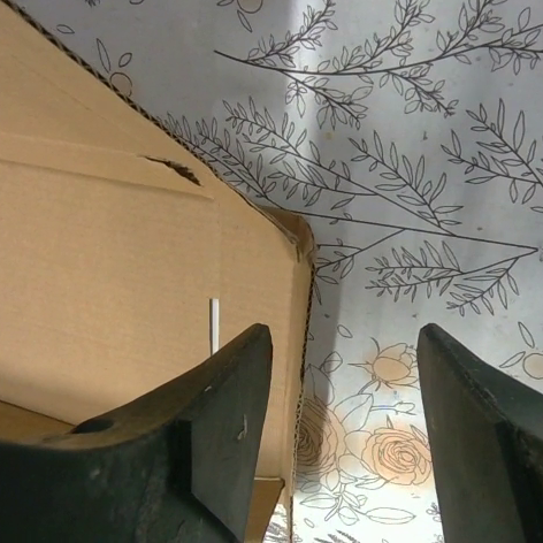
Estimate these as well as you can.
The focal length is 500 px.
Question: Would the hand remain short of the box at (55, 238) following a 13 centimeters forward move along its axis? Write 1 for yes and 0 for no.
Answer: 0

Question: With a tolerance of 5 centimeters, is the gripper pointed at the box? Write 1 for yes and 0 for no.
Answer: 0

